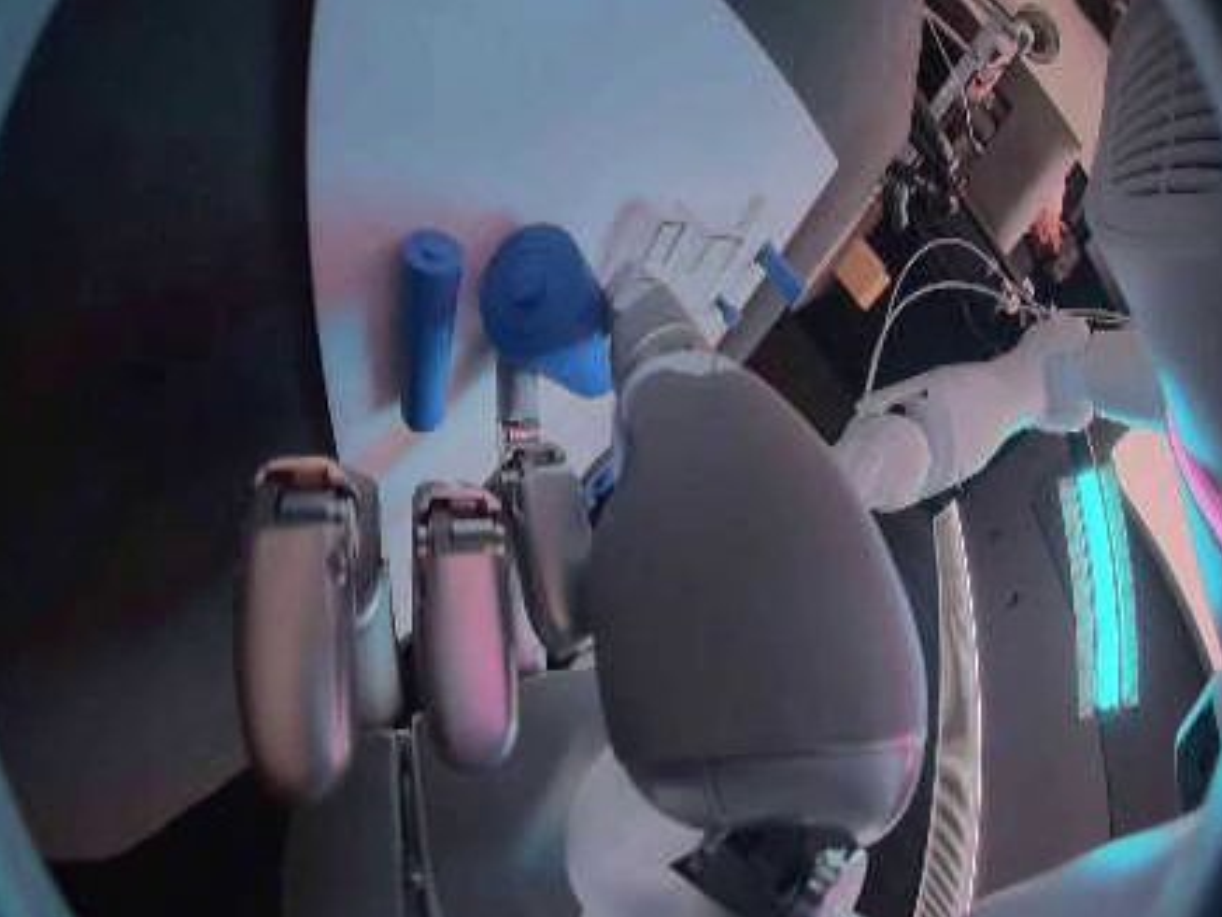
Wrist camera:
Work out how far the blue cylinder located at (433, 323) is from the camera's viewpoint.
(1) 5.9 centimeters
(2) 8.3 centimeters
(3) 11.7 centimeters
2
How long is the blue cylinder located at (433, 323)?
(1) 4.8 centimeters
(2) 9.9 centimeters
1
